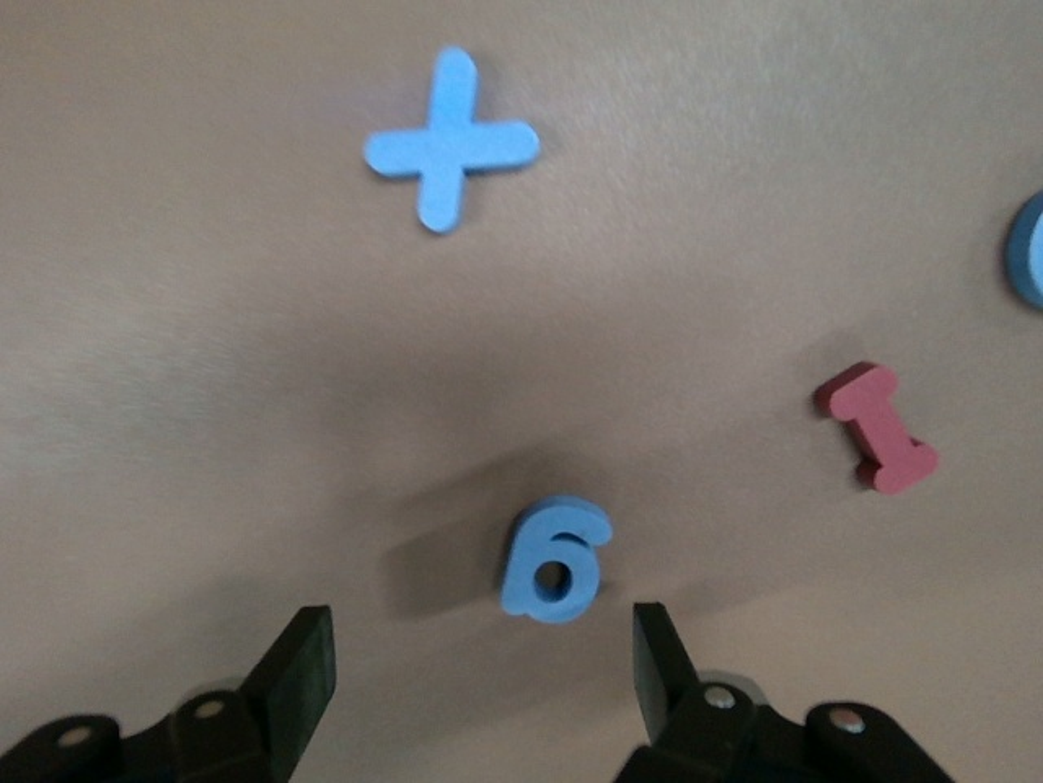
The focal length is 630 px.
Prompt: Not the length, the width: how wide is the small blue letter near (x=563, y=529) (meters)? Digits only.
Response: 0.022

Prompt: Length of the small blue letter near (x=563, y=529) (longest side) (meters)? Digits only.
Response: 0.033

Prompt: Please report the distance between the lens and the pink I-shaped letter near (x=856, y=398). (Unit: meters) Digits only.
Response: 0.148

